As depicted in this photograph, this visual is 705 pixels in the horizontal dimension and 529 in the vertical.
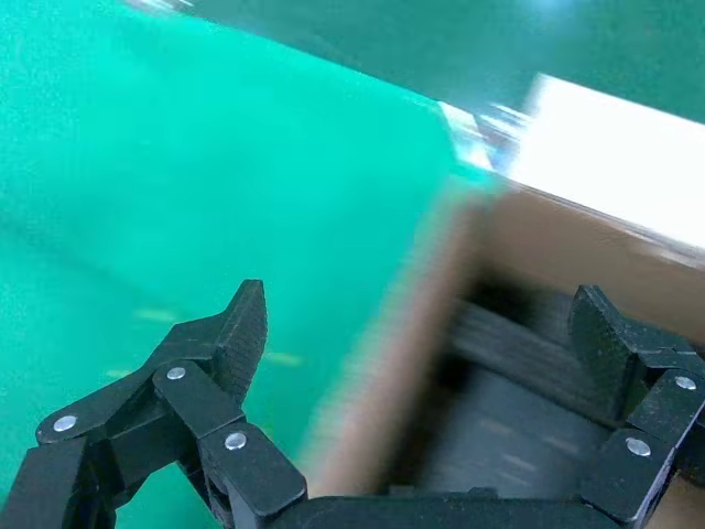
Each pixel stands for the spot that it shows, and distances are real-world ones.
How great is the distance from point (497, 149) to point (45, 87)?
0.60 meters

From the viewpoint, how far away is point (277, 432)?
49.4 centimetres

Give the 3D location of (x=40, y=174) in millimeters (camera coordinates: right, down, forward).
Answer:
(-400, -116, 649)

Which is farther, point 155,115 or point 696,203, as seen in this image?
point 155,115

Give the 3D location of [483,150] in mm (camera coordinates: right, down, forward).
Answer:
(138, -121, 500)

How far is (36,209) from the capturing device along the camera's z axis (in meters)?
0.64

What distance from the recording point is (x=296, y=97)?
55.6 cm

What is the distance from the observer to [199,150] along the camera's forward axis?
1.917 feet

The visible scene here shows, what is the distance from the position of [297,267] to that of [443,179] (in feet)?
0.59

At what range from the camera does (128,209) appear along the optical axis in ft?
1.96

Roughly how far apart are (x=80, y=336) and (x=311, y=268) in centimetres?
29.1

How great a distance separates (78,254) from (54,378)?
14.8 centimetres

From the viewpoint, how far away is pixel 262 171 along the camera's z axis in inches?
21.84

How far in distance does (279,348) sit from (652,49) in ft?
1.61

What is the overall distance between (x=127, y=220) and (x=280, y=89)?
240 mm

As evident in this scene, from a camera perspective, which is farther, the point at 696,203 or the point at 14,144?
the point at 14,144

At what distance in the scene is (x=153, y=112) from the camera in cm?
61.4

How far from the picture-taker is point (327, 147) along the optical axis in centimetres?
53.6

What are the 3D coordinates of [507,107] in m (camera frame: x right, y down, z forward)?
(0.165, -0.167, 0.500)

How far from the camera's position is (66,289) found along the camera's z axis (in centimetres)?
60.3
